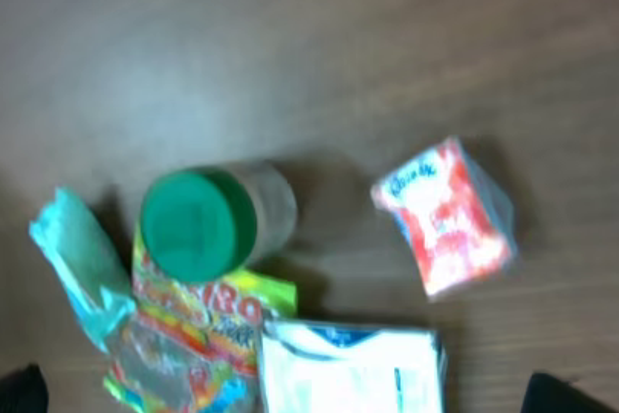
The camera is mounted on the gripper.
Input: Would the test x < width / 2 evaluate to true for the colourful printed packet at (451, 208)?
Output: no
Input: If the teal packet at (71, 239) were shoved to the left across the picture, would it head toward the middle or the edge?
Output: the edge
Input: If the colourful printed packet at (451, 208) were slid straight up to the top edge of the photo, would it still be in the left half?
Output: no
